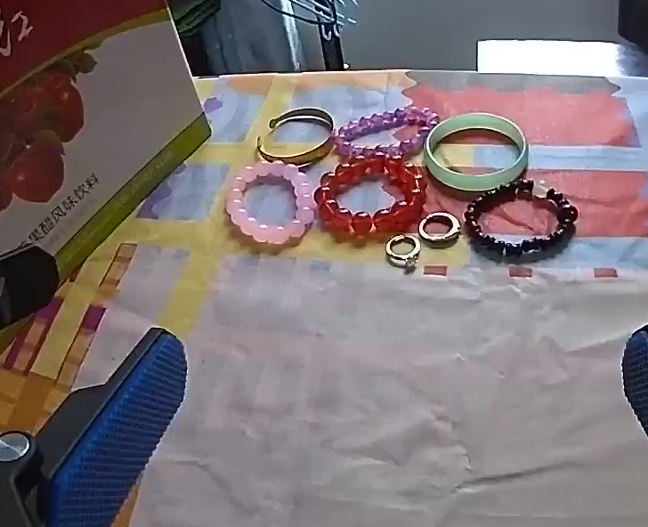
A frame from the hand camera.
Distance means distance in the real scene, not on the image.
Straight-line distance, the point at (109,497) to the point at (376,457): 19 centimeters.
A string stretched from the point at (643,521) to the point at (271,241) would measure 27 centimeters.
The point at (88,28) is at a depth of 31 centimeters.
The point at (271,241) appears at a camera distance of 36 centimeters.
